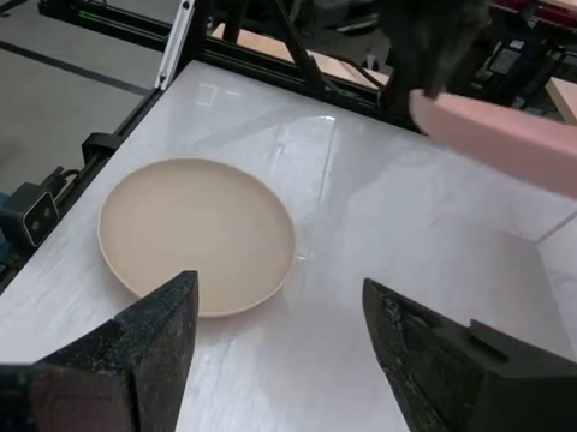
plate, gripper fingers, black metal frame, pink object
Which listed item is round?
Plate
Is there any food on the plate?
No, the plate is empty.
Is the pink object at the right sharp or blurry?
The pink object at the right looks blurry.
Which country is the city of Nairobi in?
It is in Kenya.
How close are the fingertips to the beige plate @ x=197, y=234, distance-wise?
approx. 300 millimeters
